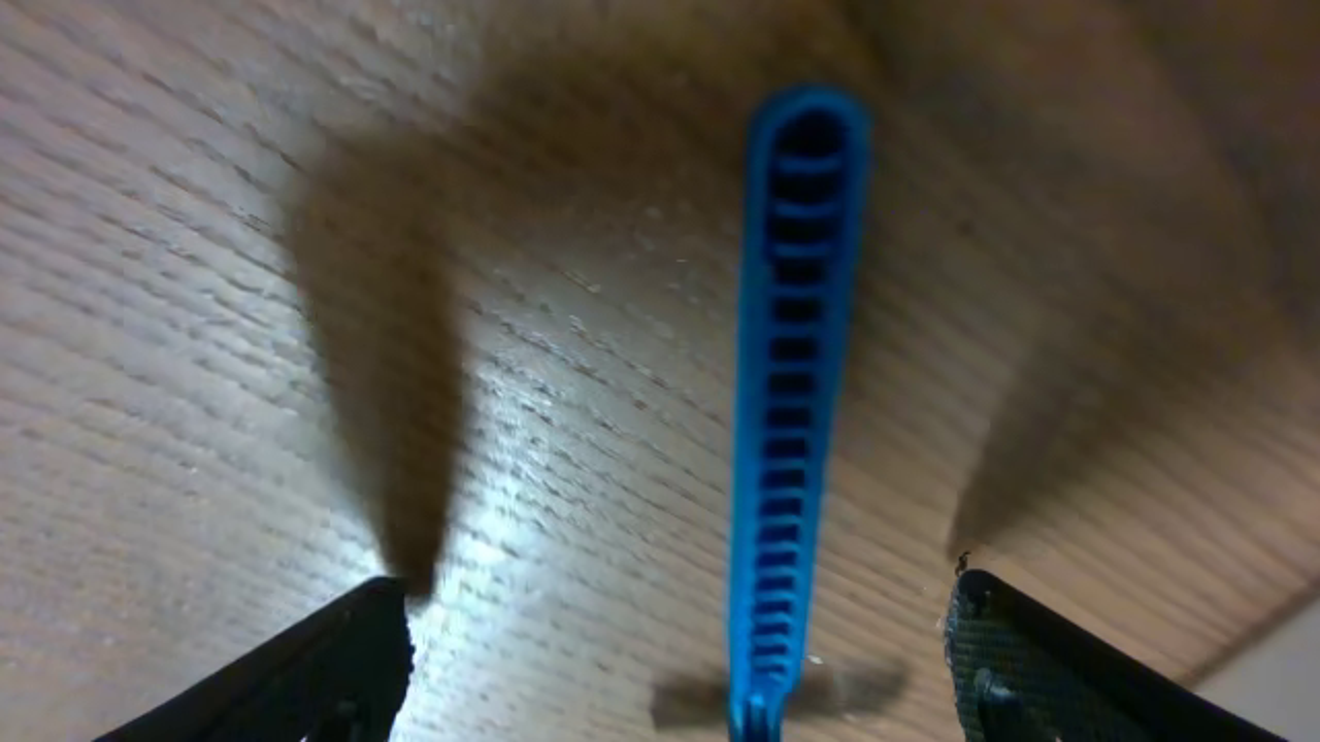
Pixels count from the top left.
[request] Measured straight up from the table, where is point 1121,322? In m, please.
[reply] Roughly 0.000 m.
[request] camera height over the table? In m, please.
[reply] Roughly 0.073 m.
